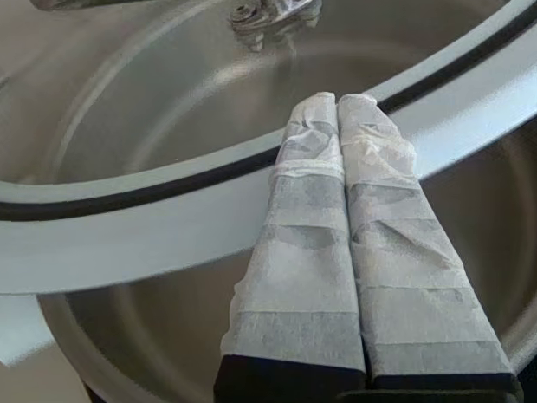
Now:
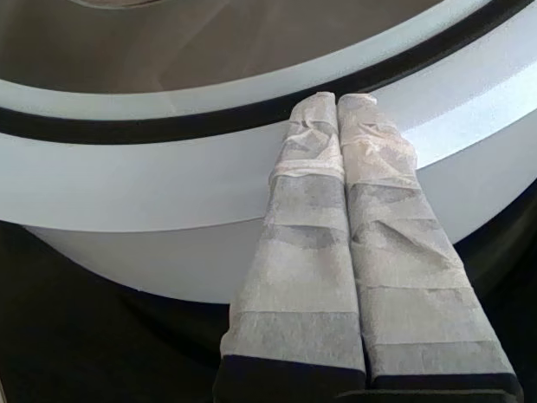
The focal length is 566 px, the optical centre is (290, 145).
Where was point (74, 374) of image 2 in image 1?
out of view
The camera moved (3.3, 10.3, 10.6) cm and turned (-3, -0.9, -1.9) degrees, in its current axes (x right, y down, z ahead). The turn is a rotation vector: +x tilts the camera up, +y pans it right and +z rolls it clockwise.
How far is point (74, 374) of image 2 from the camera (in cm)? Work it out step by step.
In image 1: out of view, so can't triangulate
Depth ≈ 23.9 cm
